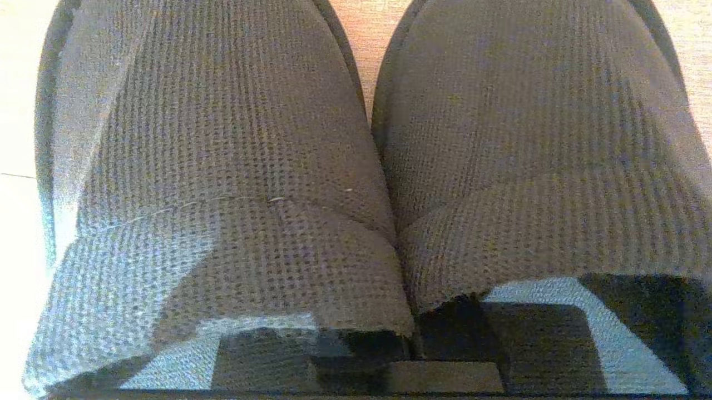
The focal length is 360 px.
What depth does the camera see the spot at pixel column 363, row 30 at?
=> 15.3 cm
